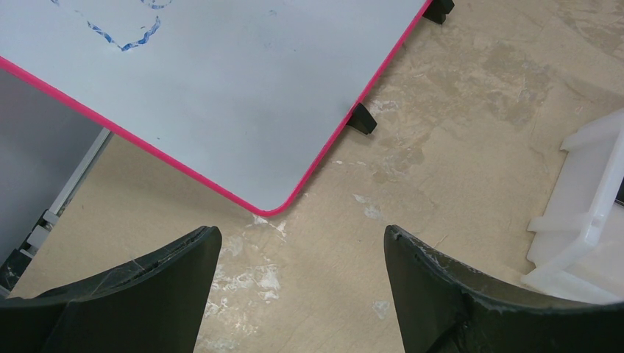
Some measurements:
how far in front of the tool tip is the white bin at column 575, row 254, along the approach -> 3.5 centimetres more.
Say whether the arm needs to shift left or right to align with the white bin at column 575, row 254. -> From what I can see, right.
